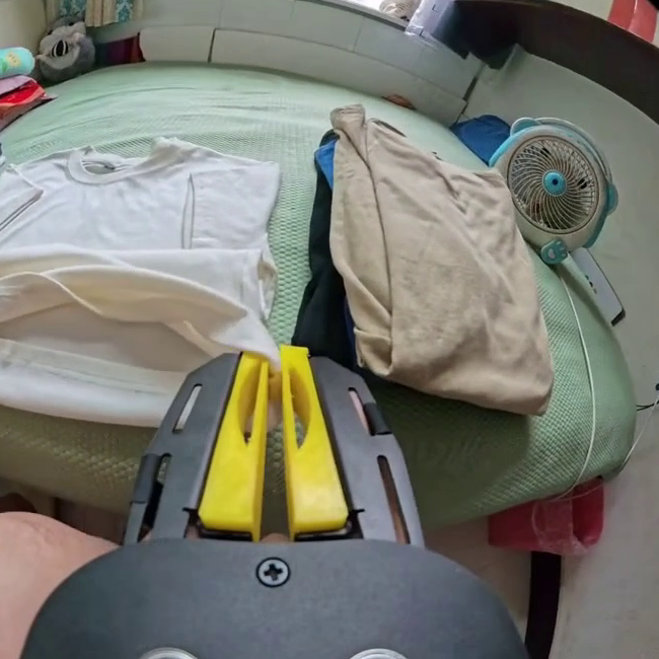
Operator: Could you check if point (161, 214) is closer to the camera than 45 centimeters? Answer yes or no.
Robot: yes
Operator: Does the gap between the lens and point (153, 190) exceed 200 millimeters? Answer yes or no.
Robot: yes
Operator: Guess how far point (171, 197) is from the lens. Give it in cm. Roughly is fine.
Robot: 29 centimeters
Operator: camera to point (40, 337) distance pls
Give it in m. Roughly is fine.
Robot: 0.15 meters
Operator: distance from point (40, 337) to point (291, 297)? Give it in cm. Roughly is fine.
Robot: 23 centimeters
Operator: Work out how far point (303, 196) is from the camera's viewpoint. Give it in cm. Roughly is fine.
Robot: 35 centimeters
